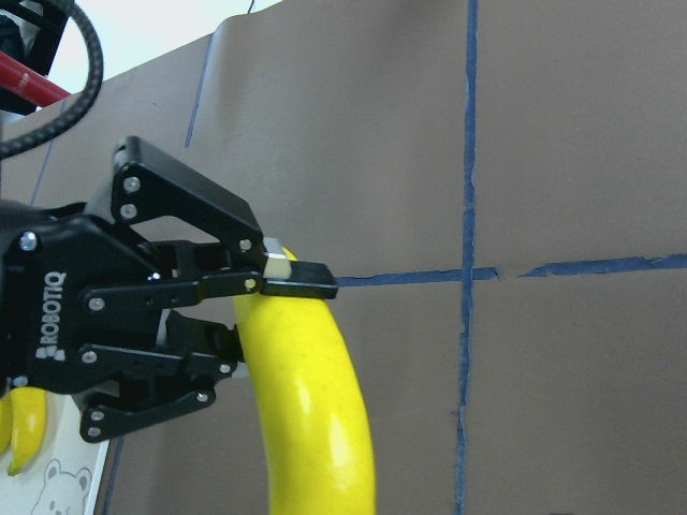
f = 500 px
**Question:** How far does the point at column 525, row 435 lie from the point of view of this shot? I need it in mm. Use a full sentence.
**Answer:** In camera coordinates, the point at column 525, row 435 has a depth of 347 mm.

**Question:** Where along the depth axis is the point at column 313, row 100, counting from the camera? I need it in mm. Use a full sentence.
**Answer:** The camera's distance to the point at column 313, row 100 comes out to 571 mm.

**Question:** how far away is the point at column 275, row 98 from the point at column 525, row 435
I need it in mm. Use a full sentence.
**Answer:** The distance separating the point at column 525, row 435 and the point at column 275, row 98 is roughly 464 mm.

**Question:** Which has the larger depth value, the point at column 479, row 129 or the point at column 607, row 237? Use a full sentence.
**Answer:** When the point at column 479, row 129 and the point at column 607, row 237 are compared by camera distance, the farther is the point at column 479, row 129.

